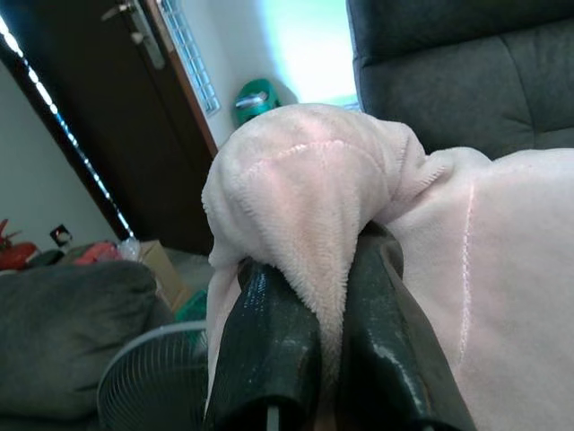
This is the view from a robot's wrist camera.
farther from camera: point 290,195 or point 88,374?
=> point 88,374
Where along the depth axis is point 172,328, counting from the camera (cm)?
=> 46.5 cm
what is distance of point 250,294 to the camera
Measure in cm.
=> 6.2 cm
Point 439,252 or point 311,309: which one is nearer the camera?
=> point 311,309
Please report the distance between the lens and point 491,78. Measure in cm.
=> 67.5 cm
